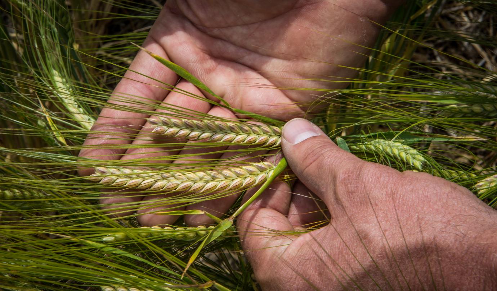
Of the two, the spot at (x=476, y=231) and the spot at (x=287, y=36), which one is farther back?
spot at (x=287, y=36)
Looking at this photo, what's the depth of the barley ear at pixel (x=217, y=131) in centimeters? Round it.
22
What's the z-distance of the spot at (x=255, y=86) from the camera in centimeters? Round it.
25
